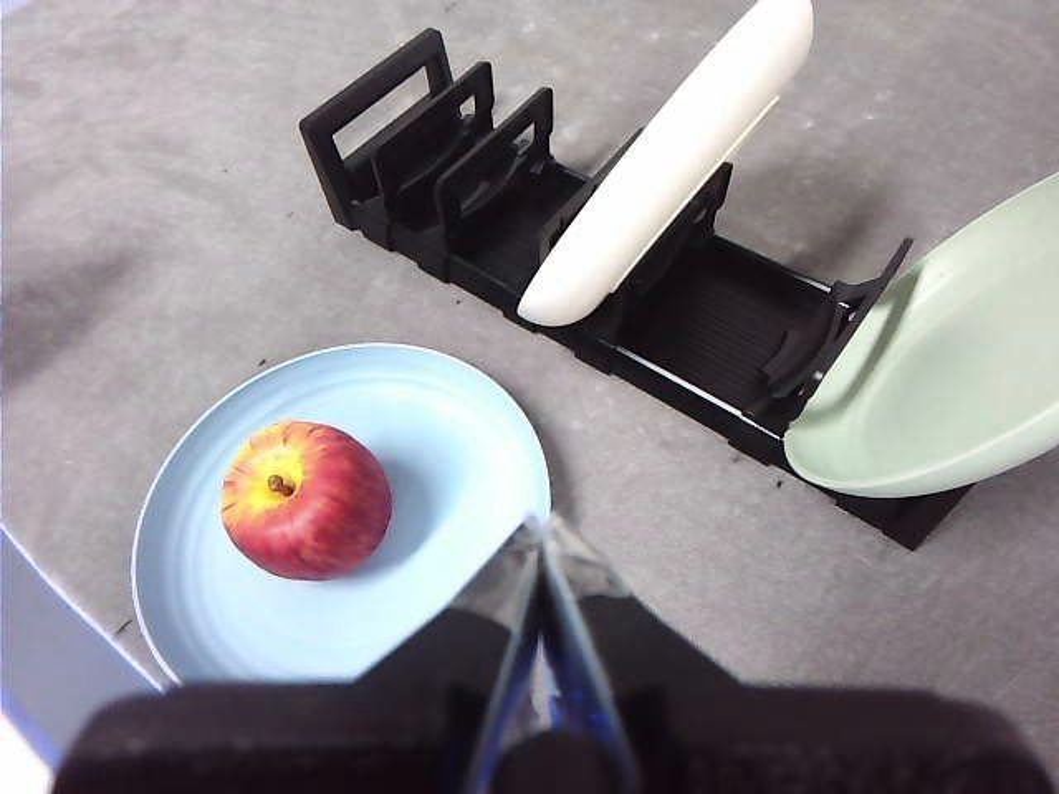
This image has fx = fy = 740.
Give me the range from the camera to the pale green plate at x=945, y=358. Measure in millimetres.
360 mm
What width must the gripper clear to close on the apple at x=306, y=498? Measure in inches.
3 in
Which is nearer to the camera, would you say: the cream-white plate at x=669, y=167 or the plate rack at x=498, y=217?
the cream-white plate
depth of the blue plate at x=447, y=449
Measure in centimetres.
40 cm
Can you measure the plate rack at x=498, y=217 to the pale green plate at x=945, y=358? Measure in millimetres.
277 mm
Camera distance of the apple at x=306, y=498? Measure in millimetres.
319 mm
